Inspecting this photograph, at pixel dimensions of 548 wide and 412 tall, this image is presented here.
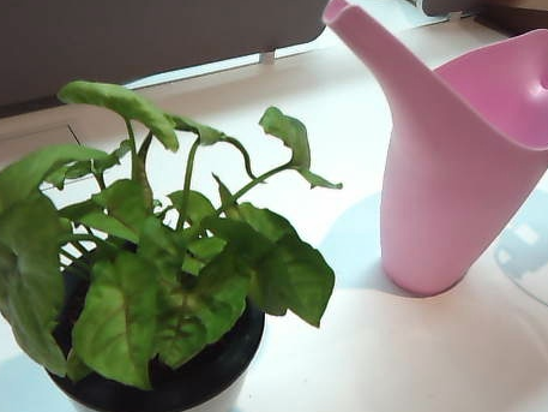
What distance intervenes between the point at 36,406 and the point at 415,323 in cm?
32.6

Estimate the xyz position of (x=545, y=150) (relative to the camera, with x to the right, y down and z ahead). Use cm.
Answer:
(18.4, -3.7, 37.4)

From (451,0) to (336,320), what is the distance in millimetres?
713

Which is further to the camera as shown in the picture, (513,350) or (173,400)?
(513,350)

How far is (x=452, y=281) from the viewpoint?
51.3cm

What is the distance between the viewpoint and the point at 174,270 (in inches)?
9.78

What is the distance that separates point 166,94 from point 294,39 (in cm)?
22.2

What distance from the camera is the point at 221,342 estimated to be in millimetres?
313

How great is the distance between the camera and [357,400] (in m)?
0.433

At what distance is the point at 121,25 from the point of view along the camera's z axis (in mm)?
678

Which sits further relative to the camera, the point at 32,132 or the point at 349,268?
the point at 32,132

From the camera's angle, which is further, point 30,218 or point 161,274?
point 161,274

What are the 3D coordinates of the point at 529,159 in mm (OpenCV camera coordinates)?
(174, -32, 376)

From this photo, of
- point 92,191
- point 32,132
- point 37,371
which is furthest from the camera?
point 32,132

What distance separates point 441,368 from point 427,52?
61.9cm

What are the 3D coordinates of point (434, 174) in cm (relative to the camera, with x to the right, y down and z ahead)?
(11.7, -2.3, 40.1)

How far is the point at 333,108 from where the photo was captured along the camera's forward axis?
2.518ft

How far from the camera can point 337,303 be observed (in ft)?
1.662

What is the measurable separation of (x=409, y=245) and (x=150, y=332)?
0.314 meters

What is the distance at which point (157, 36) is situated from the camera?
0.713 metres

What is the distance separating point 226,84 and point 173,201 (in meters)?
0.493

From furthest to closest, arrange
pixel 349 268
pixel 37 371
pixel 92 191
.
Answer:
pixel 92 191 → pixel 349 268 → pixel 37 371

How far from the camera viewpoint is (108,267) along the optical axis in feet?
0.790
